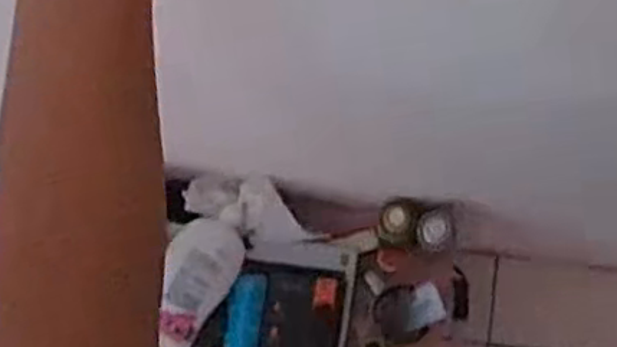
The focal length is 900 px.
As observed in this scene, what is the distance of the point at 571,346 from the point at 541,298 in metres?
0.100

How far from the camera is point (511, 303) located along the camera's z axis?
154.7cm

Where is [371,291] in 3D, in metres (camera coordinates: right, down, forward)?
(0.089, 0.166, 1.257)

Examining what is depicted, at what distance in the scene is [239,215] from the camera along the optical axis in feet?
3.942

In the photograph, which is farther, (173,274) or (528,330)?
(528,330)

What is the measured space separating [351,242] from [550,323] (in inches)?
19.36

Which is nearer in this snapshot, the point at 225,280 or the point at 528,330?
the point at 225,280

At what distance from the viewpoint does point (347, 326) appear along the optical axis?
4.121 ft

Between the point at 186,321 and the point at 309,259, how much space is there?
18.5 cm

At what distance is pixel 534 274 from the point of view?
154.8 cm

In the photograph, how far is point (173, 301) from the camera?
3.784 ft

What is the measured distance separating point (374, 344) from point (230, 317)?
21.1cm

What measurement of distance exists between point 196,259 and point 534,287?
26.00 inches

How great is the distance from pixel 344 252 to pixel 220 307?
188mm

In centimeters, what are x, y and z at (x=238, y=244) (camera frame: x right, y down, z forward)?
(-9.0, 9.3, 119.4)

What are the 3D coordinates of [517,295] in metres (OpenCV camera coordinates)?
(0.365, 0.214, 1.549)

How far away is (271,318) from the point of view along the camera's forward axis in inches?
47.87

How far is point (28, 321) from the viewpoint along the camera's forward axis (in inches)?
14.46

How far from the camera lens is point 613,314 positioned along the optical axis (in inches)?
61.01

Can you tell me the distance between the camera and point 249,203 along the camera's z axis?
1199 mm
